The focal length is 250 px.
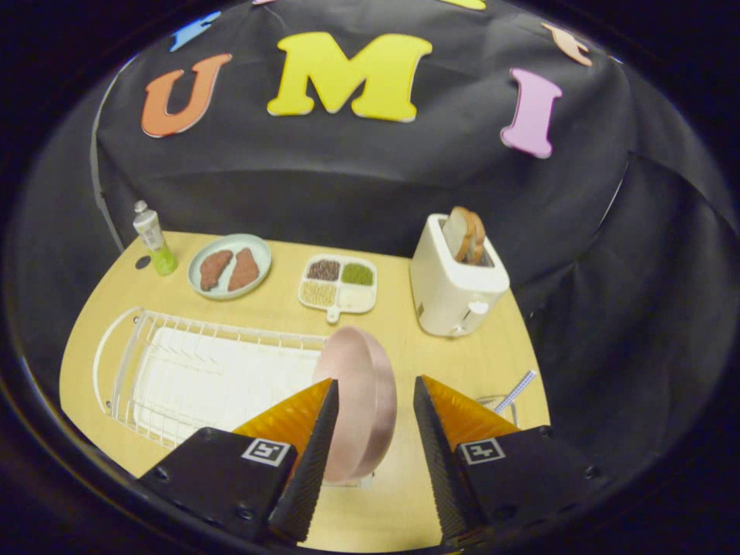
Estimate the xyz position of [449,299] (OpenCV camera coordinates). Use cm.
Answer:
(12.9, 4.1, 38.8)

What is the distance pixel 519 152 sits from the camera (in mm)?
476

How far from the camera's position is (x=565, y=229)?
2.026ft

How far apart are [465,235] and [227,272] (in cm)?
51.1

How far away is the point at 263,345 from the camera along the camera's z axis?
38.2 cm

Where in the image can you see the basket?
[499,402]

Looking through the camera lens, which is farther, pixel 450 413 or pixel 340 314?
pixel 340 314

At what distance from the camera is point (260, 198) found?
23.42 inches

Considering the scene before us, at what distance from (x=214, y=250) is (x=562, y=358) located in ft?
4.06

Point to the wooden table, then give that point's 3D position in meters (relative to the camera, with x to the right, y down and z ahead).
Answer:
[411, 340], at (0.077, 0.136, 0.452)

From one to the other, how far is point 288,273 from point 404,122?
1.594ft

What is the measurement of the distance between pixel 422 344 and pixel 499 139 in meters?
0.58

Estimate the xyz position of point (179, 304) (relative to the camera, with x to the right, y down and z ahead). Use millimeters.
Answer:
(-416, 64, 417)

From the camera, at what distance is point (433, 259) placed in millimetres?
425

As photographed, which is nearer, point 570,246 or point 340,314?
point 340,314

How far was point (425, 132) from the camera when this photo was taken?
18.76 inches

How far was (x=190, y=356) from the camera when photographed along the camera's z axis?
33.2 cm

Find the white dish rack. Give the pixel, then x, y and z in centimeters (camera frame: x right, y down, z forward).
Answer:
[186,370], at (-31.9, 18.0, 30.9)

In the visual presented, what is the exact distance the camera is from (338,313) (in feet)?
1.51

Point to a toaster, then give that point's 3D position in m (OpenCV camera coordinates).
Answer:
[457, 289], at (0.136, 0.021, 0.370)

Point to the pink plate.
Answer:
(360, 401)
